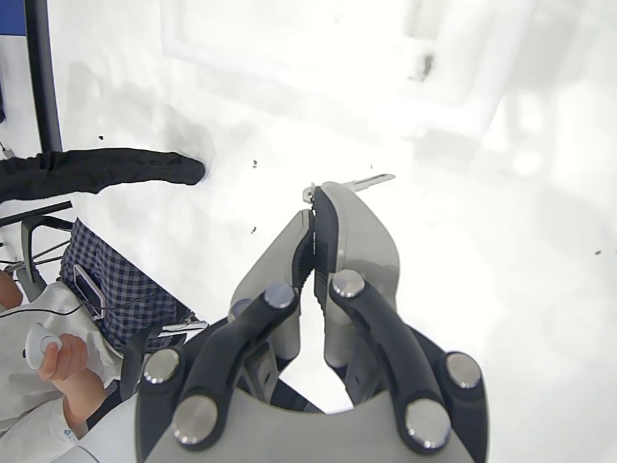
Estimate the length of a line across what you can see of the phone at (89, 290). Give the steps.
True size ≈ 15.3 cm
Edges: (76, 264), (103, 316)
Size in the image = √((103 - 76)² + (316 - 264)²) = 59 px
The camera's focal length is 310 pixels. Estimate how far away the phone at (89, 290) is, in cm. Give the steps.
Distance = focal length × true size / size in the image = 310 × 15.3 / 59 = 80.4 cm
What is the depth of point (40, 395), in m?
0.67
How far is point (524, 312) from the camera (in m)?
0.24
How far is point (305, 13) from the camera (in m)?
0.23
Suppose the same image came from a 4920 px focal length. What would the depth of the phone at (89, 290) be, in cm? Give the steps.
Distance = focal length × true size / size in the image = 4920 × 15.3 / 59 = 1275.9 cm
